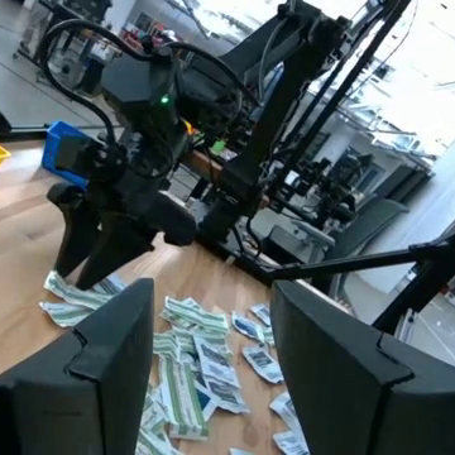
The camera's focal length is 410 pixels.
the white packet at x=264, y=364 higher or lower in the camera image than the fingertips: lower
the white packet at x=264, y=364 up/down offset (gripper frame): down: 0.266 metres
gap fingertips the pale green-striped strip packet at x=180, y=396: 0.280 metres
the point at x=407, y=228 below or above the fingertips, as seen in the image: above
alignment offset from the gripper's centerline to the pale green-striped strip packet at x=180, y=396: left: 0.007 metres / down: 0.203 metres
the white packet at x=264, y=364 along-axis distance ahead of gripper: 0.315 metres
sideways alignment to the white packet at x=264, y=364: right: 0.097 metres
